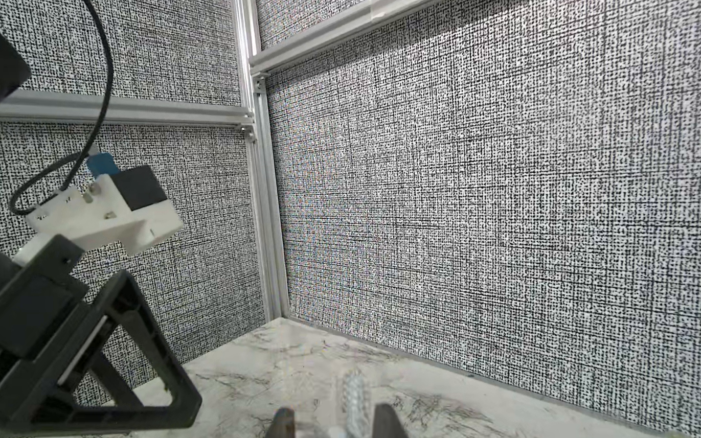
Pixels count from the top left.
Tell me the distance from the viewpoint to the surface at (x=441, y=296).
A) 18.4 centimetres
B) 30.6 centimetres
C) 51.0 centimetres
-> C
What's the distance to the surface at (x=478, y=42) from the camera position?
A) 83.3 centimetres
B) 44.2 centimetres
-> B
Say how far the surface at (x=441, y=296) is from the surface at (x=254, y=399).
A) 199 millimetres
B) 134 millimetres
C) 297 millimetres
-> C
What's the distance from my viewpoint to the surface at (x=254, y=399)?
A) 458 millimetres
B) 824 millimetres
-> A
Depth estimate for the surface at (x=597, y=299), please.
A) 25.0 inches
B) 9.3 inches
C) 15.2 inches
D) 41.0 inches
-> C
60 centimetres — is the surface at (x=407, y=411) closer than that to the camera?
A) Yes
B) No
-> A
